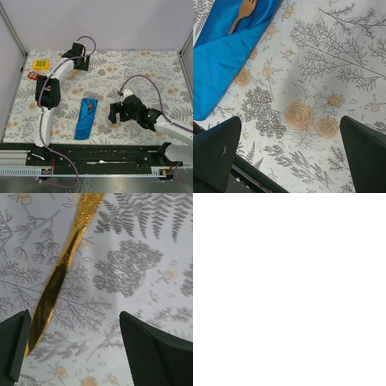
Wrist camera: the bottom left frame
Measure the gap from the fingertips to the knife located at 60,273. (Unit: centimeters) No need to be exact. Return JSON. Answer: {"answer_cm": 6}
